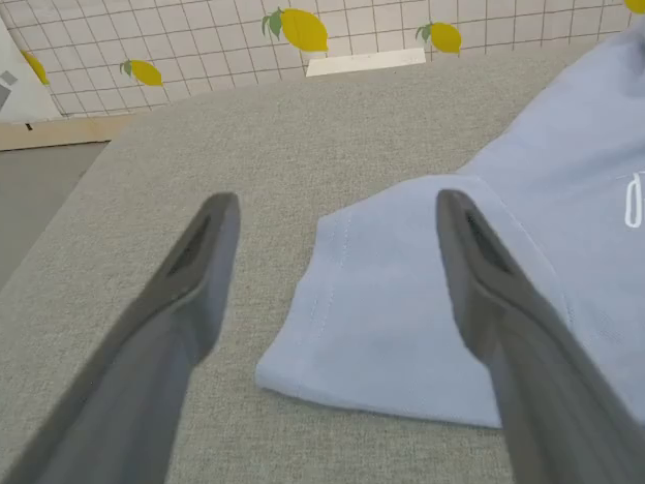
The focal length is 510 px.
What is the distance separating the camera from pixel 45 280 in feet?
1.047

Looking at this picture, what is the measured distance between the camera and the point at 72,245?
33.7 centimetres

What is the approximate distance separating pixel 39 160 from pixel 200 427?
1.108 metres

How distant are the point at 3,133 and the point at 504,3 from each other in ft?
3.648

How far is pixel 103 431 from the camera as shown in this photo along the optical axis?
63mm

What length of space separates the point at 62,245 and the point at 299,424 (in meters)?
0.221

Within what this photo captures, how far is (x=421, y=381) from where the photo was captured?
0.212m

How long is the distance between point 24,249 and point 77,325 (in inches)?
29.56

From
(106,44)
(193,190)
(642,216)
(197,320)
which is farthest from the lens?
(106,44)

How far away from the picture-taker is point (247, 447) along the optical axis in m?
0.213

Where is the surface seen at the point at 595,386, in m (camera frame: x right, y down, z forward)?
(0.035, 0.018, 0.066)

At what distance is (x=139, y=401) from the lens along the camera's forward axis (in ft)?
0.223

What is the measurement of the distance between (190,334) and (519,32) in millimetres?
948

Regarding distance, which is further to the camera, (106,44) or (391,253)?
(106,44)

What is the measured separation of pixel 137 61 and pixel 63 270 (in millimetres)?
770

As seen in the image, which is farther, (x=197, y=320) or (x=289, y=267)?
(x=289, y=267)

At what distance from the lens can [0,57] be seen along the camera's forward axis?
0.970 m

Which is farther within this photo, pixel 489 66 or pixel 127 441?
pixel 489 66

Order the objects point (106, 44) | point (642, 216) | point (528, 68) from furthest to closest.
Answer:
1. point (106, 44)
2. point (528, 68)
3. point (642, 216)

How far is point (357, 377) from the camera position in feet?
0.714

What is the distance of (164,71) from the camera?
38.33 inches

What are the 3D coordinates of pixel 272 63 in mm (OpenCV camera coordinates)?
(-97, -349, 943)

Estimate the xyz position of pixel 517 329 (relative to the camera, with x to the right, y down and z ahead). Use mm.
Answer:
(28, 12, 75)
